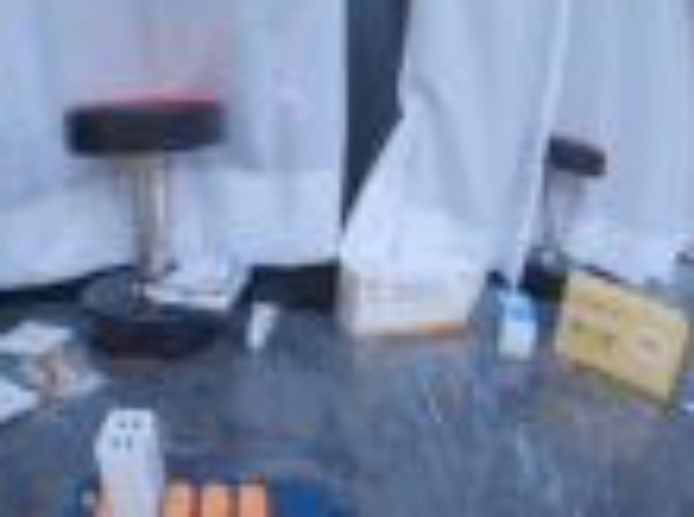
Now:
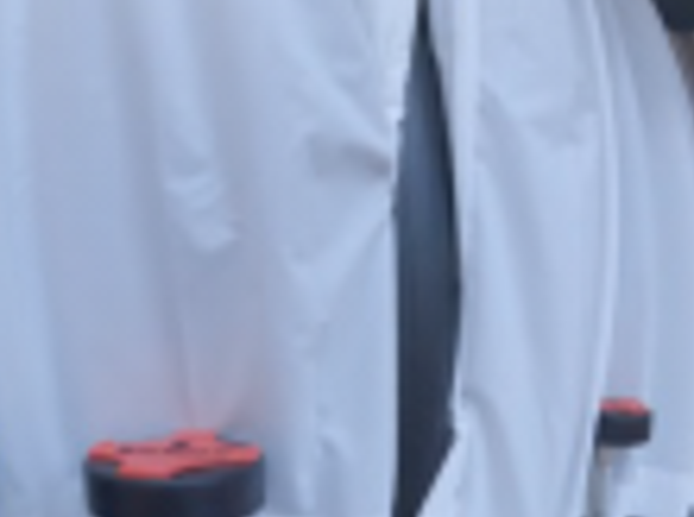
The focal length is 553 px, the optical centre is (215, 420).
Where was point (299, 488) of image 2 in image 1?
[257, 143]
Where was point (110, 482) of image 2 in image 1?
[84, 116]
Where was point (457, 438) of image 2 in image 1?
[405, 115]
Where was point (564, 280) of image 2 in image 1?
[508, 5]
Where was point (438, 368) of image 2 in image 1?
[387, 56]
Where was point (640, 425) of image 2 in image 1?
[593, 161]
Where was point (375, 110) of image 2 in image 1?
out of view
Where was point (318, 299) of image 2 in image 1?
out of view
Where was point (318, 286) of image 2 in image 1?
out of view
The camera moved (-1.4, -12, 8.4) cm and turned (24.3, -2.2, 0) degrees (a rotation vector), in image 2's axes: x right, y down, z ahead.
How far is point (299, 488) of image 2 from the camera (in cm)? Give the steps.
In image 1: (257, 143)
Lens distortion: too large to triangulate
Depth by eye ≈ 54.8 cm
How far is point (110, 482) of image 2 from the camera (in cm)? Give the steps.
In image 1: (84, 116)
Lens distortion: too large to triangulate
Depth by eye ≈ 44.3 cm
